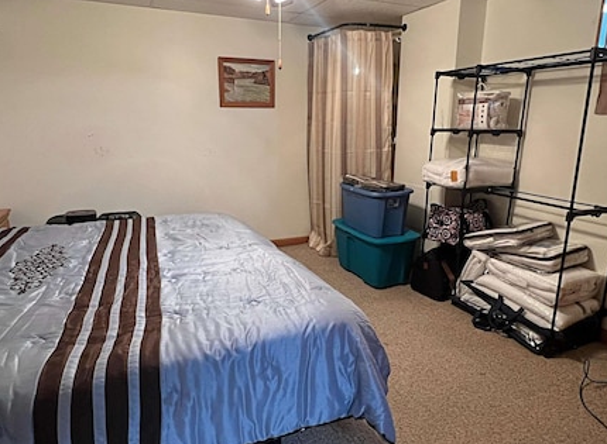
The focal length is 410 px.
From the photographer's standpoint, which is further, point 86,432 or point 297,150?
point 297,150

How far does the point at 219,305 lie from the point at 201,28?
297 centimetres

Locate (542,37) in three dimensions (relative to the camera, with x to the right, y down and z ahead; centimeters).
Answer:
(159, -123, 271)

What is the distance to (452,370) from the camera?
7.36 ft

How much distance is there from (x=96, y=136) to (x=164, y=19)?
1.15 metres

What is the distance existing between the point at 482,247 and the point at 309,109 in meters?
2.18

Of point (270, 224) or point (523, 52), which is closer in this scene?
point (523, 52)

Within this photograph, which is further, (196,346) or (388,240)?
(388,240)

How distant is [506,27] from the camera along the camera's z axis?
2.97 meters

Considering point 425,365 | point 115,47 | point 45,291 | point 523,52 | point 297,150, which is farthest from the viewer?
point 297,150

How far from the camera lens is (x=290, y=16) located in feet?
12.0

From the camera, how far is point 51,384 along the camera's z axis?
3.58 ft

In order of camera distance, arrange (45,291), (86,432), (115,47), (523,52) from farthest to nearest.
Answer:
(115,47)
(523,52)
(45,291)
(86,432)

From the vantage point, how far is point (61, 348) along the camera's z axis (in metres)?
1.23

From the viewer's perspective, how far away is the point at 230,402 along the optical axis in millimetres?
1252

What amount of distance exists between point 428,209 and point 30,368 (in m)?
2.96

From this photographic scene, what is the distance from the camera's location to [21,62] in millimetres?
3193

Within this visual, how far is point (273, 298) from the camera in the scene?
5.12 feet

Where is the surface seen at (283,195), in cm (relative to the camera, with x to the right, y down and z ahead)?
(-21, -28, 425)

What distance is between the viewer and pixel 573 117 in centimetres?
258

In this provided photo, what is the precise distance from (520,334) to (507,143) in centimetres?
142

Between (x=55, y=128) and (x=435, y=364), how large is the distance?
10.9ft

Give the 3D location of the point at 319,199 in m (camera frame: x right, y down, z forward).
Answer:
(0.17, -0.23, 4.12)
